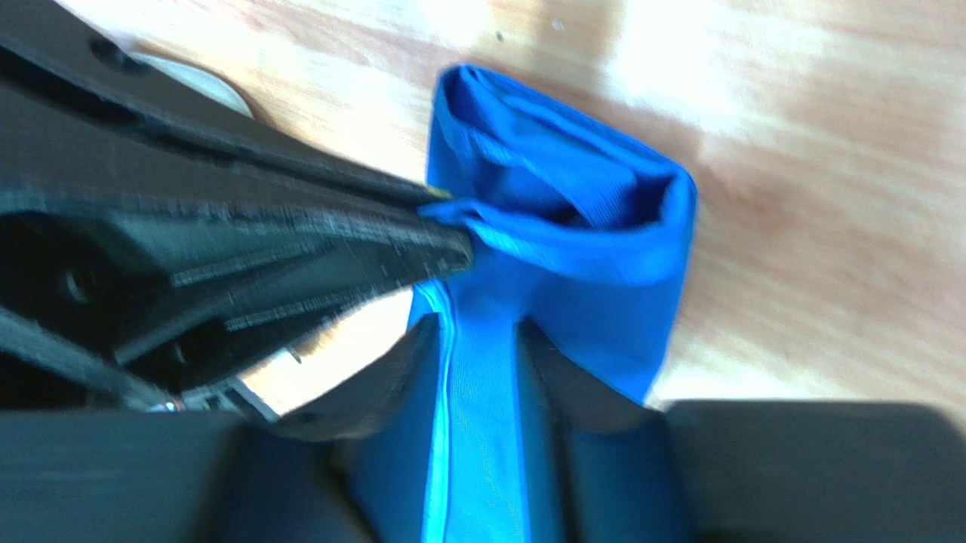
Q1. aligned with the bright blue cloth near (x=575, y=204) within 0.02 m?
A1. No

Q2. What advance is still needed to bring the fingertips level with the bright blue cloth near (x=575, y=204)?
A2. 0.9 cm

